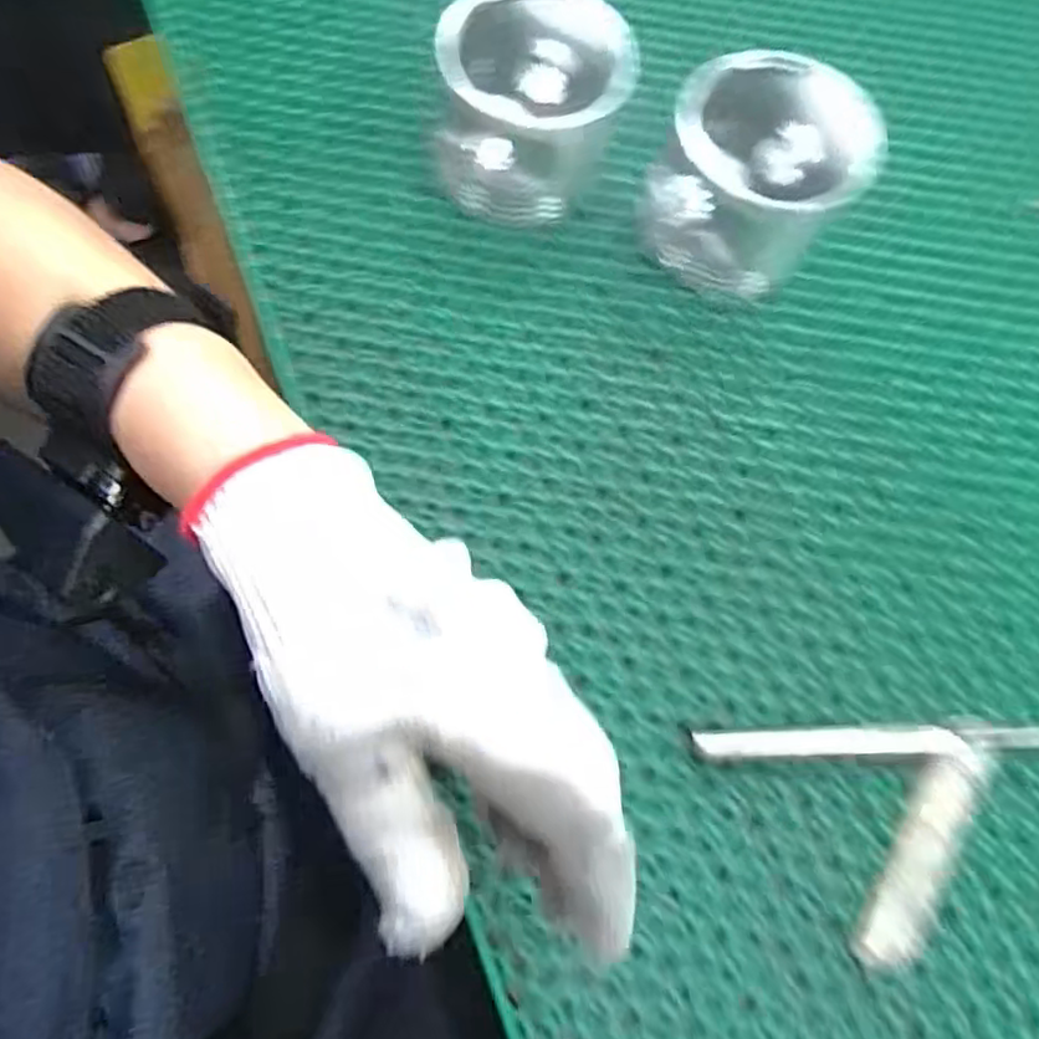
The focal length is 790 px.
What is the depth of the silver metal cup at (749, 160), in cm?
35.6
